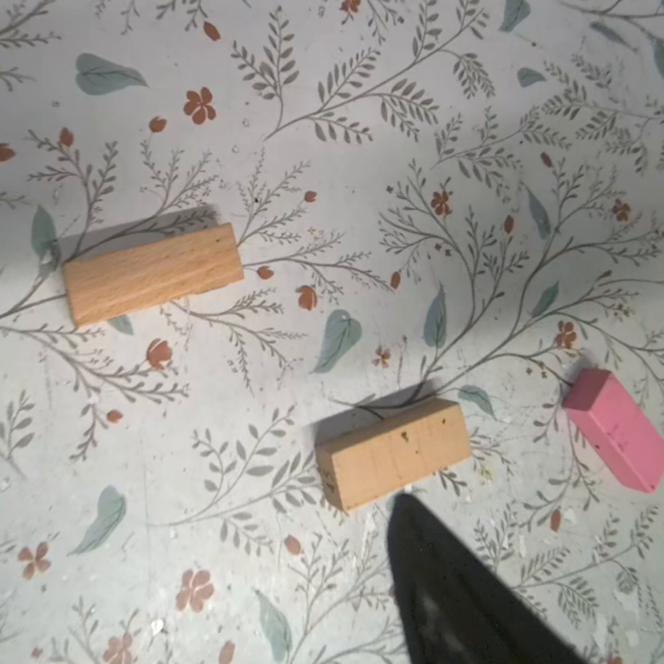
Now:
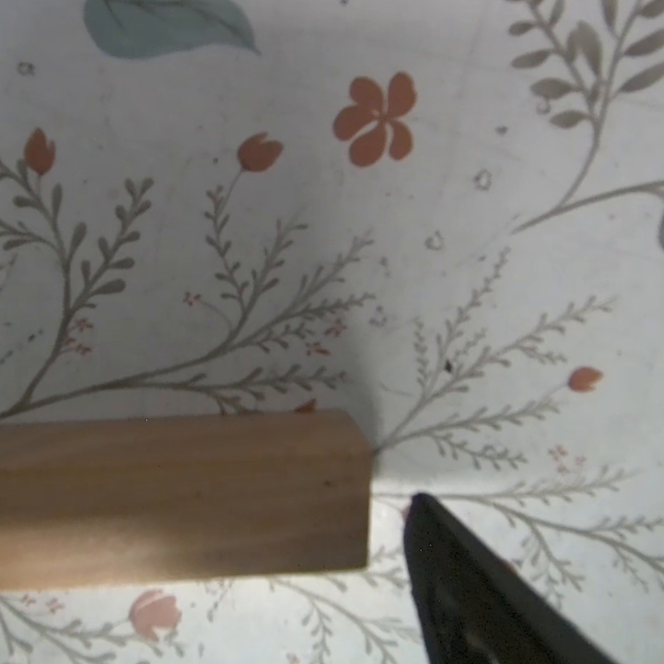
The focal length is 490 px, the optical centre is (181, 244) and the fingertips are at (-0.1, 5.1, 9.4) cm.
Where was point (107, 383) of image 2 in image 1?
[113, 235]
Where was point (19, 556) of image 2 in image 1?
[95, 302]
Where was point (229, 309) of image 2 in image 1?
[160, 191]
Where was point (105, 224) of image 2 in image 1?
[99, 163]
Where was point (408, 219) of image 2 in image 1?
[222, 142]
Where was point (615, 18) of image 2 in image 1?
[273, 59]
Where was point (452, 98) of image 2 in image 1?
[225, 94]
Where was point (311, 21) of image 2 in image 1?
[165, 72]
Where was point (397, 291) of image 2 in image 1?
[226, 172]
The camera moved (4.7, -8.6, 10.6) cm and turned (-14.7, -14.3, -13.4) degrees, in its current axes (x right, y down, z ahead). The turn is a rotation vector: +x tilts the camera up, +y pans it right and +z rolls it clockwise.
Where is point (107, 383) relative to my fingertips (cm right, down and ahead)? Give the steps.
Match in image 1: (113, 235)
Lens distortion: small
With the camera's turn undone = (113, 235) rotated by (14.7, 14.3, 13.4) degrees = (255, 105)
Disparity in y = 105 − 383 = -278 px
Pixels from centre = 105 − 244 = -139 px
Depth = (focal length × move down − pixels from centre × move ahead) ÷ disparity = (490 × (-8.6) − (-139) × 10.6) ÷ (-278) = (-4214 − (-1473.4)) ÷ (-278) = -2740.6 ÷ (-278) = 9.9 cm
Right of the camera ≈ -1.5 cm
Down from the camera ≈ 2.6 cm
Offset = (right, down, depth) − fingertips = (-1.5, 2.6, 9.9) − (-0.1, 5.1, 9.4) = (-1.4, -2.5, 0.5) cm
Would the fingertips close on that exact spot? no
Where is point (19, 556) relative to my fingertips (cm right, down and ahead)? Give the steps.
Match in image 1: (95, 302)
Lens distortion: small
With the camera's turn undone = (95, 302) rotated by (14.7, 14.3, 13.4) degrees = (221, 169)
Disparity in y = 169 − 556 = -387 px
Pixels from centre = 169 − 244 = -75 px
Depth = (focal length × move down − pixels from centre × move ahead) ÷ disparity = (490 × (-8.6) − (-75) × 10.6) ÷ (-387) = (-4214 − (-795)) ÷ (-387) = -3419 ÷ (-387) = 8.8 cm
Right of the camera ≈ -2.9 cm
Down from the camera ≈ 5.3 cm
Offset = (right, down, depth) − fingertips = (-2.9, 5.3, 8.8) − (-0.1, 5.1, 9.4) = (-2.8, 0.2, -0.6) cm
Would the fingertips close on that exact spot? maybe
